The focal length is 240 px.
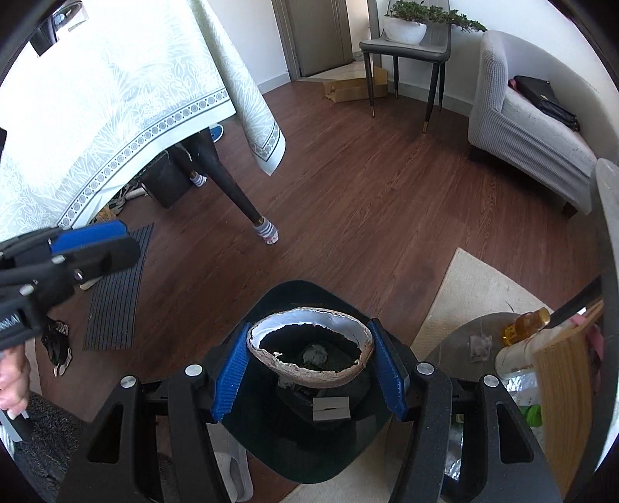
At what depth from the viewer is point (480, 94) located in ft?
1.701

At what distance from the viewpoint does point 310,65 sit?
5.374 feet

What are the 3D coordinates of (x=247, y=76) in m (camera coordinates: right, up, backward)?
(-0.098, 0.296, -0.287)

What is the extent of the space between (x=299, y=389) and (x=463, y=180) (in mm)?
900

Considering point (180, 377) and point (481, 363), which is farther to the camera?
point (481, 363)

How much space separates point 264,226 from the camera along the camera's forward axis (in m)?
0.662

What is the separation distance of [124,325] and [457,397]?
94.9 centimetres

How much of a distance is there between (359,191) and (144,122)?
2.242ft

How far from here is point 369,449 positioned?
386 millimetres

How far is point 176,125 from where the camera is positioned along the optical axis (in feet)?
0.898

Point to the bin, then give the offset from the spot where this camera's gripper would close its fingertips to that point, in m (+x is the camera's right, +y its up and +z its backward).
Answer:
(309, 456), offset (0.000, -0.253, -0.135)

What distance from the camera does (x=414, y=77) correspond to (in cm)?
105.3

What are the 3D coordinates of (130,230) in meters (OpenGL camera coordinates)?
(-0.878, 0.150, -0.920)

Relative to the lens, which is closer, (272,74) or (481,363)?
(481,363)

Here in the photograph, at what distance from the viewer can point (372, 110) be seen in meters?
1.049

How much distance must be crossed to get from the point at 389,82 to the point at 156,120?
4.993ft

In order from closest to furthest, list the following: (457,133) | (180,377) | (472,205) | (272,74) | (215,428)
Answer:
(180,377), (215,428), (472,205), (457,133), (272,74)

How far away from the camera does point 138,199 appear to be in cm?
105.5
